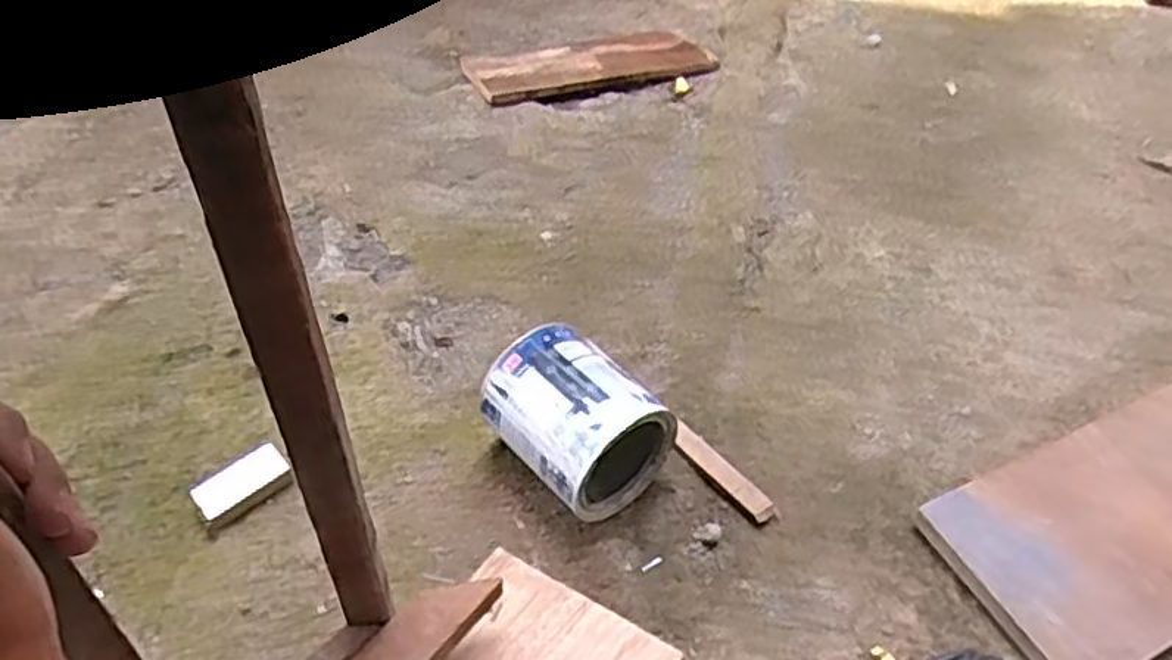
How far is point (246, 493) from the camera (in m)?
0.738
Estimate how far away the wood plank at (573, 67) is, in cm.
125.1
